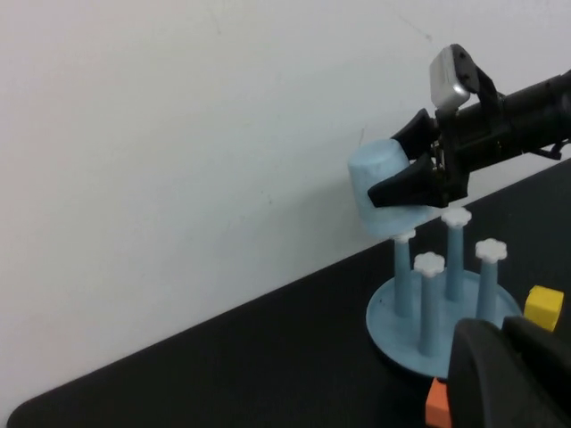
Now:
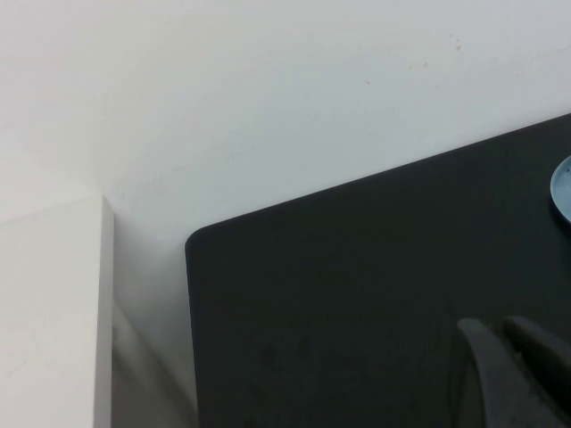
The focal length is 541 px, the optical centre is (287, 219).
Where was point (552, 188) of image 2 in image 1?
[368, 321]
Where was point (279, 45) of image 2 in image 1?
[92, 215]
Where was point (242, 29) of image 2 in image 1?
[49, 205]
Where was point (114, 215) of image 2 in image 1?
out of view
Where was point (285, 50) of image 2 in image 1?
[99, 220]
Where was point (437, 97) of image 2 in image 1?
[257, 246]
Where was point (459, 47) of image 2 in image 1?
[270, 202]
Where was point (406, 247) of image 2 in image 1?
[239, 403]
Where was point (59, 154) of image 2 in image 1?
out of view
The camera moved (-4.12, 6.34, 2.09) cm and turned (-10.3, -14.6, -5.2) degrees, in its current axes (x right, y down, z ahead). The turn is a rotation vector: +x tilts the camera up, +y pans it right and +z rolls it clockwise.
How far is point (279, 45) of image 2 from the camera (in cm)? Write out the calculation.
In image 1: (92, 215)
Lens distortion: small
Corrected for the turn = (92, 215) rotated by (10.3, 14.6, 5.2) degrees = (241, 108)
Shift in y = 108 - 45 = 63 px
Pixels from centre = 108 - 219 = -111 px
Depth = (focal length · move down - pixels from centre · move ahead) / shift = (541 · 6.34 - (-111) · 2.09) / 63 = (3429.94 - (-231.99)) / 63 = 3661.93 / 63 = 58.1 cm
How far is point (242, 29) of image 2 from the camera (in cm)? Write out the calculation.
In image 1: (49, 205)
Lens distortion: small
Corrected for the turn = (49, 205) rotated by (10.3, 14.6, 5.2) degrees = (203, 96)
Shift in y = 96 - 29 = 67 px
Pixels from centre = 96 - 219 = -123 px
Depth = (focal length · move down - pixels from centre · move ahead) / shift = (541 · 6.34 - (-123) · 2.09) / 67 = (3429.94 - (-257.07)) / 67 = 3687.01 / 67 = 55.0 cm
